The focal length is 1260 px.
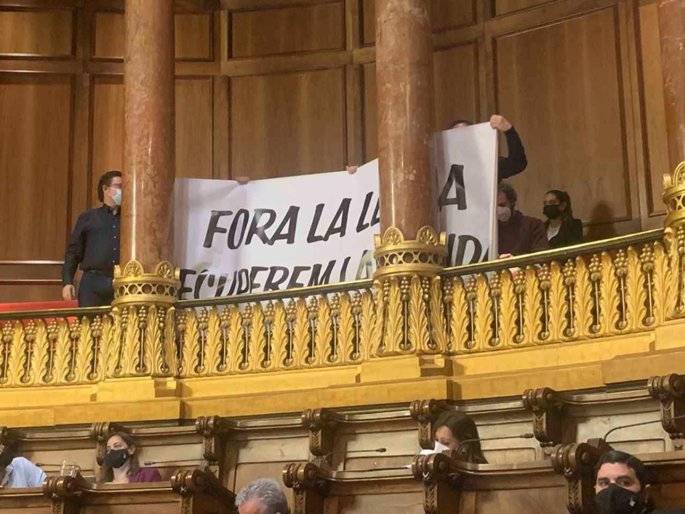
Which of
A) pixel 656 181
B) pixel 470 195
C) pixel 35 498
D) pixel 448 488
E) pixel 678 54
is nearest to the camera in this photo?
pixel 448 488

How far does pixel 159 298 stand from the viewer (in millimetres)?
8132

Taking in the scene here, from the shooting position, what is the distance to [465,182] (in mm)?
7772

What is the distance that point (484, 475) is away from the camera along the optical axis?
15.1ft

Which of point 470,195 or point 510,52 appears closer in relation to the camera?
point 470,195

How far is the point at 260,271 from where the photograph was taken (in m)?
8.39

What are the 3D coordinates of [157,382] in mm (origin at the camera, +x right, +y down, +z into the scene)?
(-1174, 791, 7940)

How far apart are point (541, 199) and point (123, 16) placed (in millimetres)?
4324

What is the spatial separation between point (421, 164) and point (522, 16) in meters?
3.28

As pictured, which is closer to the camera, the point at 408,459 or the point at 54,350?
the point at 408,459

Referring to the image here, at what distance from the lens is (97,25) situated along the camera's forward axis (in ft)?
38.4

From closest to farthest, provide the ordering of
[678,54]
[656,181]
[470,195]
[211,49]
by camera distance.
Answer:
[678,54] < [470,195] < [656,181] < [211,49]

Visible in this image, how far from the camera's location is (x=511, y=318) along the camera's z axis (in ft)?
23.1

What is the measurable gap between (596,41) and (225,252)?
3.63 metres

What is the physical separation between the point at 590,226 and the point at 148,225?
11.7ft

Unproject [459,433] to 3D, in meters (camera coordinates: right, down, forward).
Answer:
(0.50, 0.75, 5.35)

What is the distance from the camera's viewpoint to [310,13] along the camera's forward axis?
11545 mm

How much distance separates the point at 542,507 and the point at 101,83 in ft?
26.8

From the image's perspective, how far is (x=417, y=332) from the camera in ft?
23.9

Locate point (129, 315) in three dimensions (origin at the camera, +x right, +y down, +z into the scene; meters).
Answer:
(-1.38, 0.38, 8.11)

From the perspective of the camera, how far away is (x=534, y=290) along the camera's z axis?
6.95 meters

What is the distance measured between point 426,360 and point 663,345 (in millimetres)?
1526

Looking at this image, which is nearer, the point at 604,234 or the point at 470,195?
the point at 470,195
